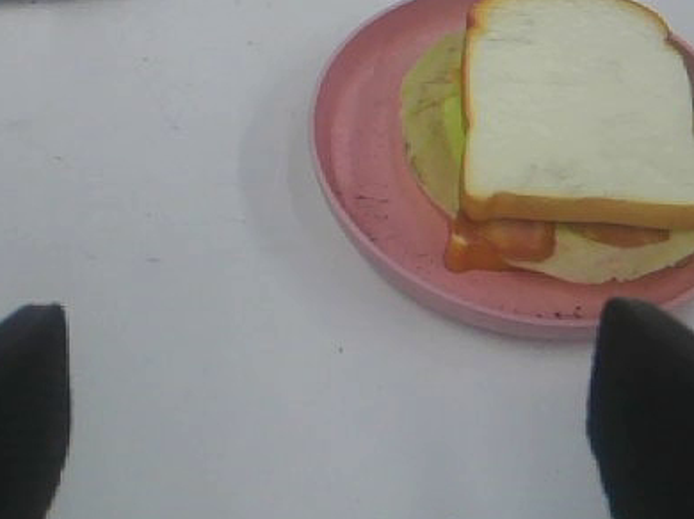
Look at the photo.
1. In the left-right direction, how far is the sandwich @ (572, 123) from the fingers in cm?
right: 11.3 cm
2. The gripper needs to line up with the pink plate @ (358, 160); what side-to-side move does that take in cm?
right: 2.1 cm
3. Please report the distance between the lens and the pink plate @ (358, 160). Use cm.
around 44.1 cm
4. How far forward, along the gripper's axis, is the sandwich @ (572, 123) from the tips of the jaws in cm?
around 26.5 cm
